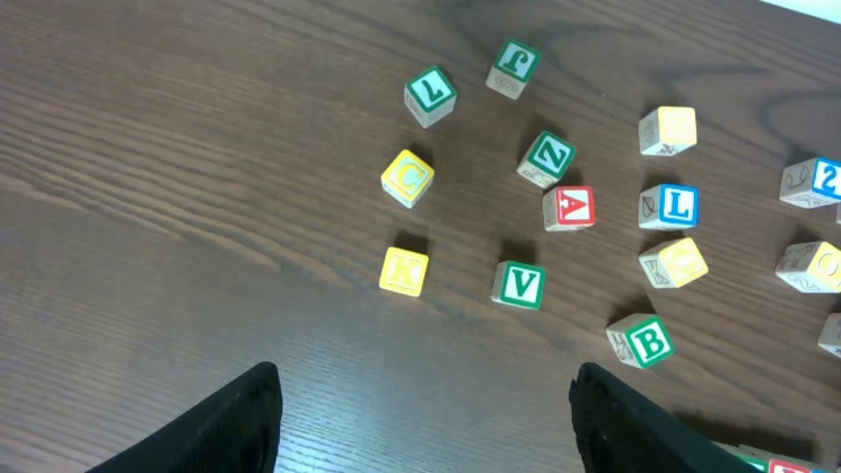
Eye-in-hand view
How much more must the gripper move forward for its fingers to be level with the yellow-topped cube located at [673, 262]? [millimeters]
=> 207
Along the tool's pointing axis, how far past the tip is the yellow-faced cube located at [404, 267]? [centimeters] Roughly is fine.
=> 20
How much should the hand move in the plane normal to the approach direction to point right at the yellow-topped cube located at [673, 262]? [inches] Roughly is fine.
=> right by 7, down by 3
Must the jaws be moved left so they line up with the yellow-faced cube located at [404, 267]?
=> yes
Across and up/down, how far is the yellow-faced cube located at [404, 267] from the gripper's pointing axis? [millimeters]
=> left by 14, down by 82
